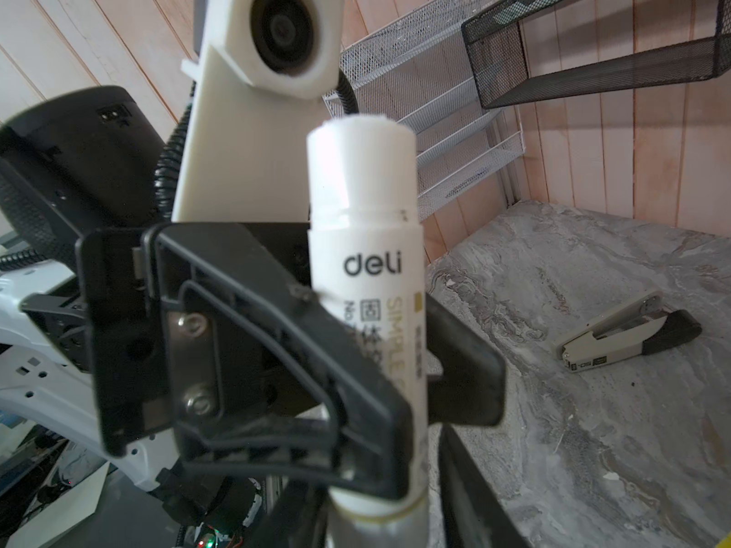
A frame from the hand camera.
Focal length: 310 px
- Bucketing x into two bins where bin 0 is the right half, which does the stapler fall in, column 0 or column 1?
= column 0
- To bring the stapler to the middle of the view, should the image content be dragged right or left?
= left
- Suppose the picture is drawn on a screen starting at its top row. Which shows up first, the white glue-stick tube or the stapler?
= the white glue-stick tube
